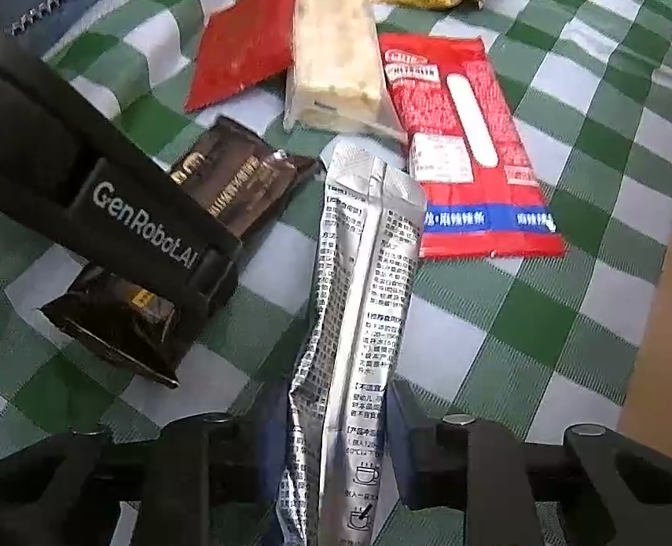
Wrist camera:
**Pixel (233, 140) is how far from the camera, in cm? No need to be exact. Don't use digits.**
twenty-three centimetres

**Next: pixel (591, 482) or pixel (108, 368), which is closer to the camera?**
pixel (591, 482)

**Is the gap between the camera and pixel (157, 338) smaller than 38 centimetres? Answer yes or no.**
yes

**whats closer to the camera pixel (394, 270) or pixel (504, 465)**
pixel (504, 465)

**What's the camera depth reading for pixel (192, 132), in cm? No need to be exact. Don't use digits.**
twenty-five centimetres

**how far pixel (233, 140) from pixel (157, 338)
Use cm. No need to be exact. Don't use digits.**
nine centimetres

